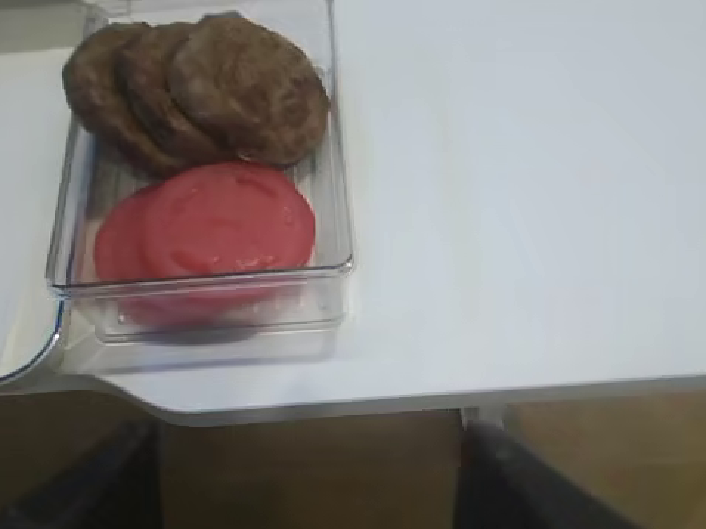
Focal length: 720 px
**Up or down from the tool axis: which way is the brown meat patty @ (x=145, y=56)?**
Up.

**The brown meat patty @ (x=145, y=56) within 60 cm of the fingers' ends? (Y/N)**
Y.

